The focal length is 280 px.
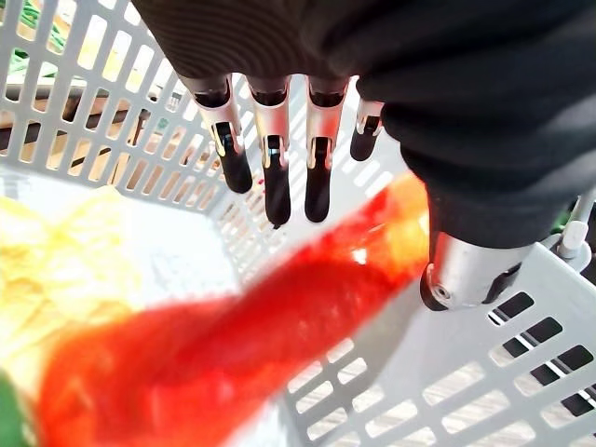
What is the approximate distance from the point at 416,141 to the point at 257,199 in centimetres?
23.9

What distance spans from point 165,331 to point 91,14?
0.675ft

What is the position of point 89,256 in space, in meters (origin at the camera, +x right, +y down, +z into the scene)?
(-0.148, 0.017, 0.193)

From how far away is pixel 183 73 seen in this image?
9.3cm

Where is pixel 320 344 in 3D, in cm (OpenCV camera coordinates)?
(0.7, 5.6, 14.1)

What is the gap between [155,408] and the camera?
12.5cm

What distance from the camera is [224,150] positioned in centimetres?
13.9

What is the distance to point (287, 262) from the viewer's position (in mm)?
137

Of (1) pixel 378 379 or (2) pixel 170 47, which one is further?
(1) pixel 378 379

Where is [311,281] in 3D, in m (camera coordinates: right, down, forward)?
(0.003, 0.025, 0.140)

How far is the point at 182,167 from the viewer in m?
0.282

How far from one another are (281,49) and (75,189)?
25.6 centimetres

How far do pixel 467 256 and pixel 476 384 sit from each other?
10.7cm

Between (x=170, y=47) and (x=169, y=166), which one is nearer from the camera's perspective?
(x=170, y=47)

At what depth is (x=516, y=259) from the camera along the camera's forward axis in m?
0.079

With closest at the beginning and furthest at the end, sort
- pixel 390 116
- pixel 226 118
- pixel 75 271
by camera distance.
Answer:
pixel 390 116 < pixel 226 118 < pixel 75 271

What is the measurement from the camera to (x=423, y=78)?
0.053 m

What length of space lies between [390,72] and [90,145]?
26.7cm

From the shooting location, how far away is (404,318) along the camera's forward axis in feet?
0.562

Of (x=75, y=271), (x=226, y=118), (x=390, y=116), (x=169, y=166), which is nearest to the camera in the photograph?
(x=390, y=116)

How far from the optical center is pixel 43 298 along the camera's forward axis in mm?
160

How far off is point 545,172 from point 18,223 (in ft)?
0.842

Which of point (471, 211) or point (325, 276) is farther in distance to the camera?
point (325, 276)
